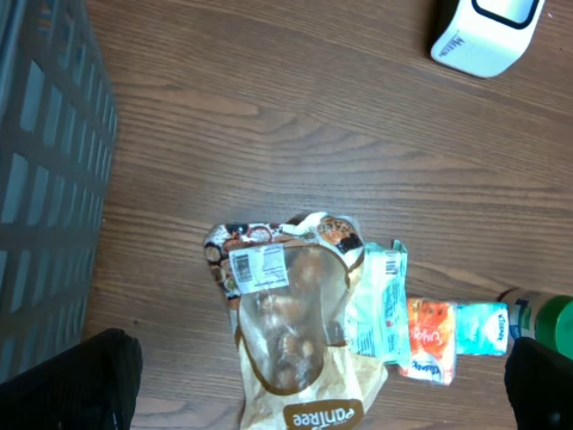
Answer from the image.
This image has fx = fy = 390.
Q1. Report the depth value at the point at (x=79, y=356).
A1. 3.2 in

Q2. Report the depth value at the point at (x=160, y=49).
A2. 14.9 in

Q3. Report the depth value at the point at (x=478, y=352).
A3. 15.1 in

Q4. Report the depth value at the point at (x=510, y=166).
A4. 17.0 in

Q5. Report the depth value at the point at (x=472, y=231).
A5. 16.5 in

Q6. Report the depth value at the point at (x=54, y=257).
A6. 8.8 in

